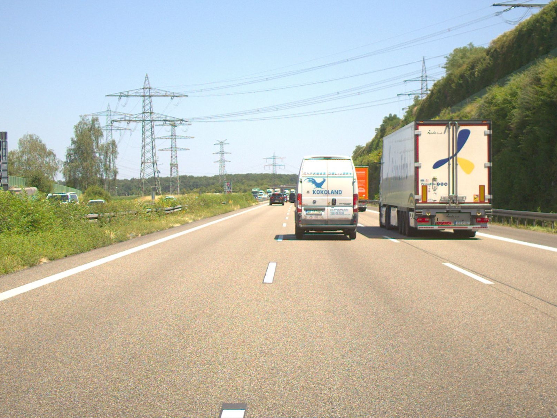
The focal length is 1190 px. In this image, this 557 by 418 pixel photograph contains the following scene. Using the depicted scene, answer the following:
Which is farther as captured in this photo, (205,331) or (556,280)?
(556,280)

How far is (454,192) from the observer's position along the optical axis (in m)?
38.9

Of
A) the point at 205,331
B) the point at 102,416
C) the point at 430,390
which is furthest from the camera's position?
the point at 205,331

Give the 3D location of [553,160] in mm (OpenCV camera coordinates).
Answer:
(14948, -2640, 64879)

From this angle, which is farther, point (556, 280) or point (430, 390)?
point (556, 280)

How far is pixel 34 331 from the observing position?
13074 millimetres

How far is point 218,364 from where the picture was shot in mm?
10438

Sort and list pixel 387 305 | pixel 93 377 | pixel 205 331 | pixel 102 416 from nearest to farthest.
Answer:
1. pixel 102 416
2. pixel 93 377
3. pixel 205 331
4. pixel 387 305

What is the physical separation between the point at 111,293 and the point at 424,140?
23444 millimetres

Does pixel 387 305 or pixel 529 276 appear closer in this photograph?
pixel 387 305

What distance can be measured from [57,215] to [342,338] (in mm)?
19962

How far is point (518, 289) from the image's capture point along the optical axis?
18897 millimetres

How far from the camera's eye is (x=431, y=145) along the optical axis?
38.5 m

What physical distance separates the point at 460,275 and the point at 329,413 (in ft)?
46.3

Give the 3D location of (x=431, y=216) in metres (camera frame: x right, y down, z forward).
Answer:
(5.06, 0.24, 39.53)

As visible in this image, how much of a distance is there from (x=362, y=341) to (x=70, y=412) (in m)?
4.58

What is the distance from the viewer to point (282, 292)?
18.0 metres

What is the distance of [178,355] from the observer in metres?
11.1

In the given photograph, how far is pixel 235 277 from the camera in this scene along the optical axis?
21.2m

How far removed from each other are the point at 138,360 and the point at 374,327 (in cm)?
349

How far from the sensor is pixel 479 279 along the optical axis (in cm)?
2075

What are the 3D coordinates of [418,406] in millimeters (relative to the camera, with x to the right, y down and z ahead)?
(1007, 1406, 8562)

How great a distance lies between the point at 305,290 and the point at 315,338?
6028 mm
